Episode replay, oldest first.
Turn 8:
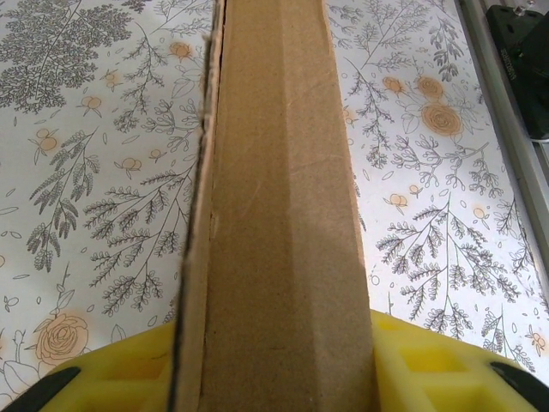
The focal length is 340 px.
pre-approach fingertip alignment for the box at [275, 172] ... Left by 0.002 m and up by 0.043 m.
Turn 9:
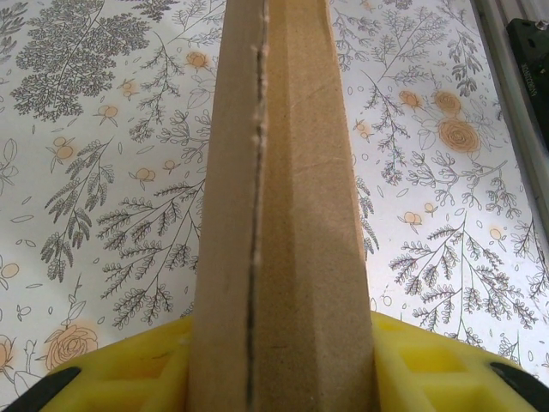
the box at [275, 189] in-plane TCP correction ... Left by 0.002 m and up by 0.040 m.
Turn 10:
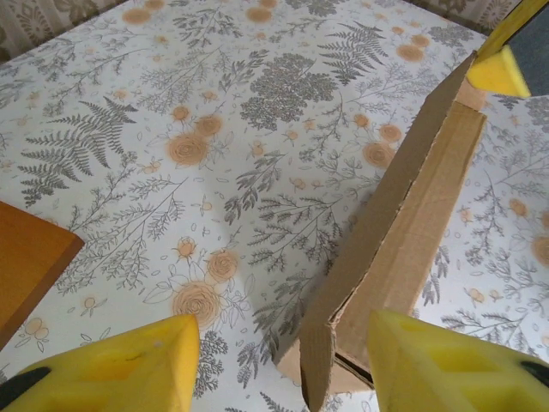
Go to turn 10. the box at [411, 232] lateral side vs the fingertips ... Right.
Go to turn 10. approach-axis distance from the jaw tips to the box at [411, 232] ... 0.084 m.
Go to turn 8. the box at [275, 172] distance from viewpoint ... 0.084 m.
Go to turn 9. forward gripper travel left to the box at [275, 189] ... 0.005 m.
